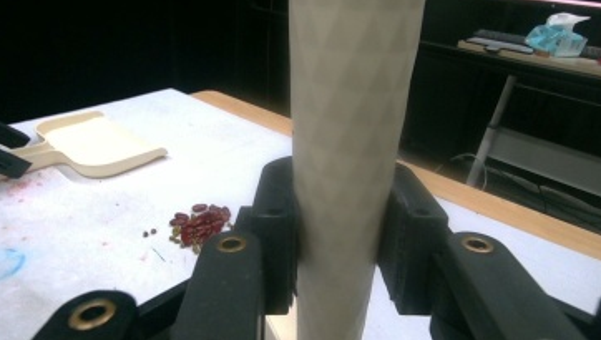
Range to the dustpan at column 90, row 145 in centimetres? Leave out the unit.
49.2

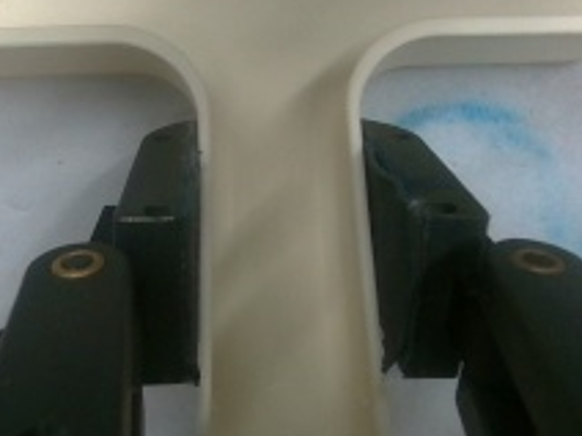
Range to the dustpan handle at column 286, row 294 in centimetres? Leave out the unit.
9.9

